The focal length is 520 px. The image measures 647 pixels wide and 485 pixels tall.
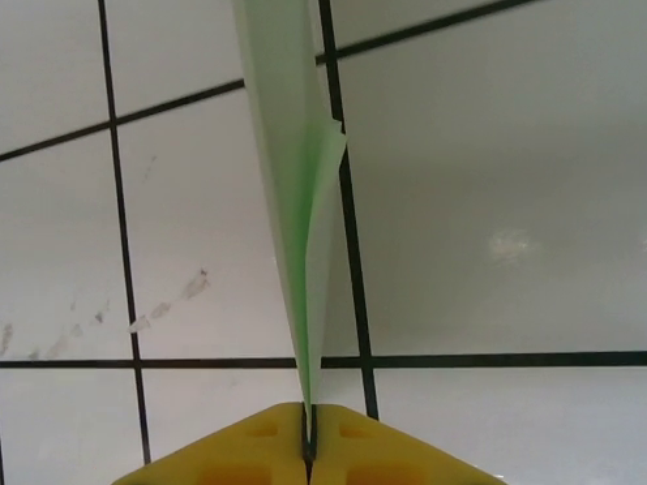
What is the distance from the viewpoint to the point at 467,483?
0.212ft

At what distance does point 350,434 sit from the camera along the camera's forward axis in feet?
0.260

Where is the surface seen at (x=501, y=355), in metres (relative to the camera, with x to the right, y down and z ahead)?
(0.051, 0.032, 0.149)

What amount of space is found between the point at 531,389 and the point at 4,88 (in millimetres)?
258

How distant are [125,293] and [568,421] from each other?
165 millimetres

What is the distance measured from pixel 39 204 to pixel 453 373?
0.635ft

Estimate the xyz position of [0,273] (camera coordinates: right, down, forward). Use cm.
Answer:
(-15.8, 1.5, 24.4)

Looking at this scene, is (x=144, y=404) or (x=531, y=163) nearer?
(x=531, y=163)

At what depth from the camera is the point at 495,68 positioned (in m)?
0.148

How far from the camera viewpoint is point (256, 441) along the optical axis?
0.075 m

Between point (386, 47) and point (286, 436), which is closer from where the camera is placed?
point (286, 436)

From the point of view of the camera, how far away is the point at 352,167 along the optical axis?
0.166 metres

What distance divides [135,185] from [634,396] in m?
0.183

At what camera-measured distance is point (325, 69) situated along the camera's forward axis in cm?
17.0

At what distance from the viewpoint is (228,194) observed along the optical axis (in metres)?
0.187

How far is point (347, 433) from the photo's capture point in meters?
0.080

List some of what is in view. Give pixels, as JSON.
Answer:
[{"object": "paper", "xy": [286, 123]}]

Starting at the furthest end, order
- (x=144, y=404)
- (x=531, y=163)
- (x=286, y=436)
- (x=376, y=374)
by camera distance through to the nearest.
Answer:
(x=144, y=404) → (x=376, y=374) → (x=531, y=163) → (x=286, y=436)
